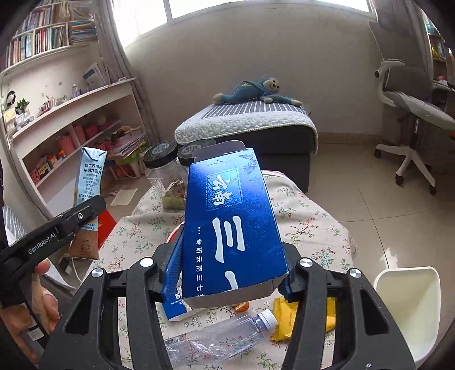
Looking at this photo's reflection in a mirror, which side of the picture is the carton at (91, 182) on, left or right?
a: left b: right
Answer: b
After rotating the image 180 degrees, would the plush toy be shown higher than the yellow packet at (284, 316)?
a: yes b: no
Answer: b
If a function returns true when its first argument is farther from the camera, does `check(the yellow packet at (284, 316), the plush toy)` return true?
a: no b: yes
Answer: a
If the right half of the photo were blacked out, could you still see the part of the carton at (91, 182)?
a: no b: yes
Answer: b
Suppose the plush toy and the yellow packet at (284, 316) traded spots. Would the plush toy then be farther from the camera than the yellow packet at (284, 316)?
a: no b: yes
Answer: a
